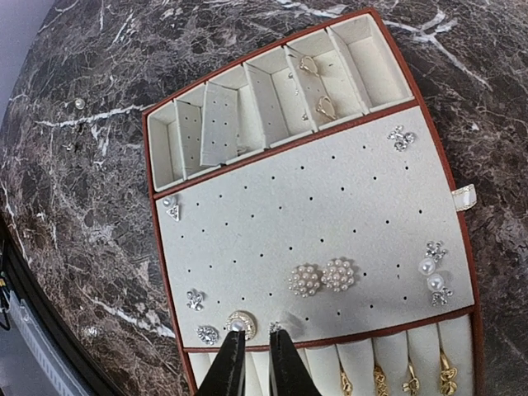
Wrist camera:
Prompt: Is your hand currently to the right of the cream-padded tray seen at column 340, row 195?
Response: No.

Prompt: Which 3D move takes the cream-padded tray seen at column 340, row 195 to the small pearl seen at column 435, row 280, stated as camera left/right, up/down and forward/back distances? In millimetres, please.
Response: 33 to the right / 33 down / 25 back

